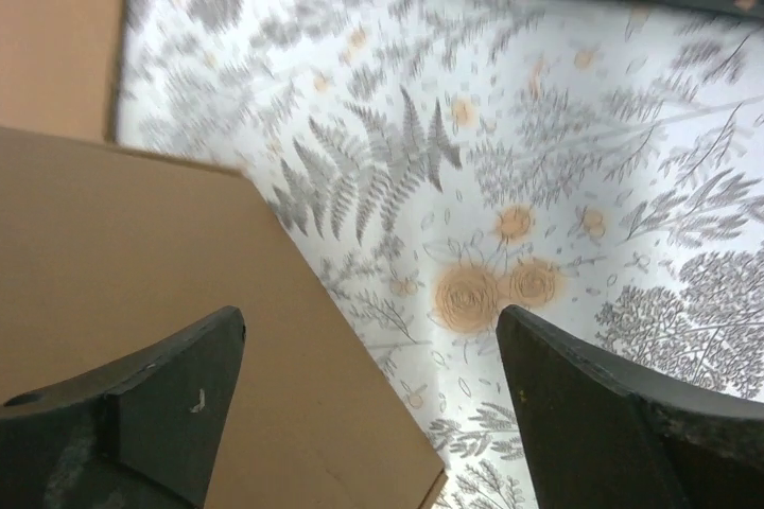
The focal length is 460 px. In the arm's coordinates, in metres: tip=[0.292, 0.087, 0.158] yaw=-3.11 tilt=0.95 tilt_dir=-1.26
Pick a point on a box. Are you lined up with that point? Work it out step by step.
Box: at (91, 241)
Spot straight below the gripper: (461, 292)
Error right in the picture ≈ -0.122 m
Error up in the picture ≈ 0.027 m
Picture right, in the arm's axes = (cos(yaw), sin(yaw)) = (cos(-3.11), sin(-3.11)) = (-1.000, -0.032)
Picture up, in the arm's axes = (-sin(yaw), cos(yaw)) = (0.032, -1.000)
Move = error right × picture right + error up × picture up = -0.122 × (-1.000, -0.032) + 0.027 × (0.032, -1.000) = (0.123, -0.023) m
New position = tip + move = (0.292, 0.087) + (0.123, -0.023) = (0.415, 0.064) m
Distance to move = √(0.123² + (-0.023)²) = 0.125 m
Lined up (within 0.02 m)? 0.125 ≥ 0.02, so no
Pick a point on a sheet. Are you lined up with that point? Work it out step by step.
Sheet: at (544, 156)
Spot straight below the gripper: (461, 292)
Error right in the picture ≈ 0.053 m
Error up in the picture ≈ 0.084 m
Picture right, in the arm's axes = (cos(yaw), sin(yaw)) = (cos(-3.11), sin(-3.11)) = (-1.000, -0.032)
Picture up, in the arm's axes = (-sin(yaw), cos(yaw)) = (0.032, -1.000)
Move = error right × picture right + error up × picture up = 0.053 × (-1.000, -0.032) + 0.084 × (0.032, -1.000) = (-0.050, -0.086) m
New position = tip + move = (0.292, 0.087) + (-0.050, -0.086) = (0.242, 0.001) m
Distance to move = √((-0.050)² + (-0.086)²) = 0.099 m
Lined up (within 0.02 m)? 0.099 ≥ 0.02, so no
